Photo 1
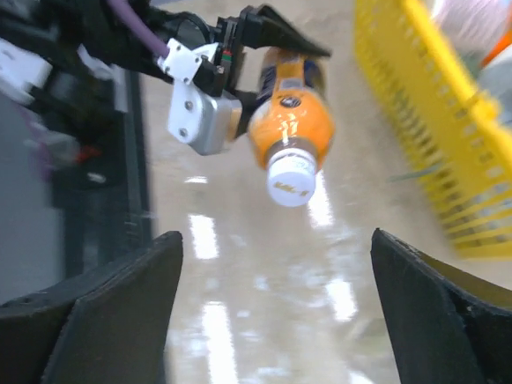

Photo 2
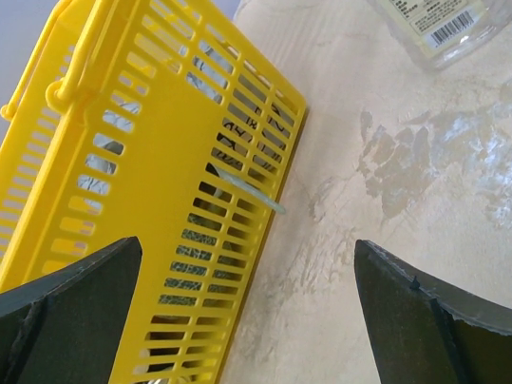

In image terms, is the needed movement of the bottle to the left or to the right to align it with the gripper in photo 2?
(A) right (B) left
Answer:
B
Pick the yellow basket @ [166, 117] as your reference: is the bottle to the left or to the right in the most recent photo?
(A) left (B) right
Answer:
B
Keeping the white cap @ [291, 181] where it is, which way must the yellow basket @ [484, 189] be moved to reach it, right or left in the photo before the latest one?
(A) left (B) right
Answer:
A
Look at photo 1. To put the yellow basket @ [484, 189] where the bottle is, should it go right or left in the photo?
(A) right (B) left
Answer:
B
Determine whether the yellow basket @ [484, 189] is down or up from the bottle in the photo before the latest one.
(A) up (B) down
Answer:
B
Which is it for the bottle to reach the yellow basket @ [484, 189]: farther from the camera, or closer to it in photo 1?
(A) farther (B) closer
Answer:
A
